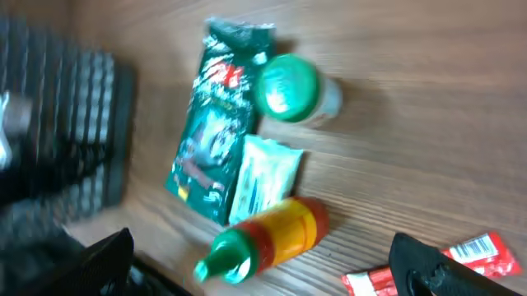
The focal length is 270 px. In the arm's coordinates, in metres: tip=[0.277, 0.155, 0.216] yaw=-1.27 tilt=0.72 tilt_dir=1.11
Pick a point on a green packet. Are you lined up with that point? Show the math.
Green packet: at (239, 43)
Going straight down, the gripper lands at: (375, 187)
Error right in the picture: about -0.174 m
Error up in the picture: about 0.193 m
Picture right, in the arm's axes = (cos(yaw), sin(yaw)) = (cos(-1.27), sin(-1.27)) = (0.296, -0.955)
Picture up, in the arm's axes = (-sin(yaw), cos(yaw)) = (0.955, 0.296)
Move = error right * picture right + error up * picture up = -0.174 * (0.296, -0.955) + 0.193 * (0.955, 0.296) = (0.133, 0.223) m
Target = tip + move = (0.277, 0.155) + (0.133, 0.223) = (0.410, 0.378) m
Distance to move = sqrt(0.133^2 + 0.223^2) = 0.260 m
Lined up (within 0.02 m)? 0.260 >= 0.02, so no
